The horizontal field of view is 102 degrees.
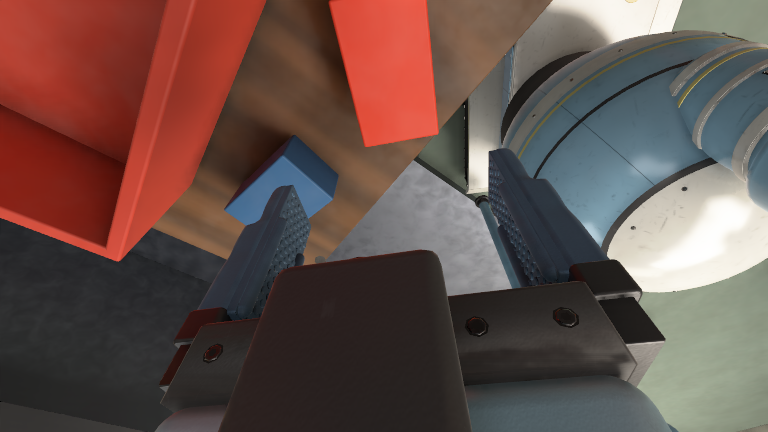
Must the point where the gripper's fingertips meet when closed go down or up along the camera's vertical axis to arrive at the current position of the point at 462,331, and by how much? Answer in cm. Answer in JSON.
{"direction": "down", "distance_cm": 3.7}

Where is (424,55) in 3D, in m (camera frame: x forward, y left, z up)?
(0.209, -0.027, 0.108)

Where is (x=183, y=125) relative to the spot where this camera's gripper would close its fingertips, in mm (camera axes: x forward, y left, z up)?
(45, 134, 47)

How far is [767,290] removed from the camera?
1.716m

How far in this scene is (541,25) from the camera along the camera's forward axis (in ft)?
2.564

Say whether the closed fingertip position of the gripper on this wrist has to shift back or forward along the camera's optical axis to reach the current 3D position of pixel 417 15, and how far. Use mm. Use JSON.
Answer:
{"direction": "forward", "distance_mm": 38}

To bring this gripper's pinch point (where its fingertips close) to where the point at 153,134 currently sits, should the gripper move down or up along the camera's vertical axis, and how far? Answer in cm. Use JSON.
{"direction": "up", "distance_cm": 3.2}

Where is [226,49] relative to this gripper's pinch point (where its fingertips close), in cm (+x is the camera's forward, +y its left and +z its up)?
(4.3, 10.5, 9.5)

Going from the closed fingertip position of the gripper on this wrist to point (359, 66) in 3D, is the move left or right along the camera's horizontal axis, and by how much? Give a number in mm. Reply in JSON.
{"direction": "left", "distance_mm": 21}

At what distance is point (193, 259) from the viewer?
1.513 metres

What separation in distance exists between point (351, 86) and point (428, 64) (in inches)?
2.18

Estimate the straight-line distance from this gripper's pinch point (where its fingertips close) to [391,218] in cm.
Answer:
119.3

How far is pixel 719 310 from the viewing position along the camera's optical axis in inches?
71.99

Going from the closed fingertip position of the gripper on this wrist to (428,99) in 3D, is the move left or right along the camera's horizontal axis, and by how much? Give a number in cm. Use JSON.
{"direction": "right", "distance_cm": 2.8}

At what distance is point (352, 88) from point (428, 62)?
0.182 feet

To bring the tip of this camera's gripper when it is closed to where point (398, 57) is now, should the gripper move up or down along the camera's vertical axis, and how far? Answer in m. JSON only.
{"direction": "up", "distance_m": 0.095}

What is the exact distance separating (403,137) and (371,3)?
0.090 meters

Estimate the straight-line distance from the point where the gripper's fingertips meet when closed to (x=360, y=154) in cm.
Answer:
16.1

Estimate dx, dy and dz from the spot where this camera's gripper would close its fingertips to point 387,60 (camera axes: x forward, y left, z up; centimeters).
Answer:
(5.3, 0.2, 9.3)

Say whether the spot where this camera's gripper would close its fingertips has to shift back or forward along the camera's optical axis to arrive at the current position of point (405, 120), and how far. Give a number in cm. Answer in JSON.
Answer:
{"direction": "forward", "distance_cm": 7.9}
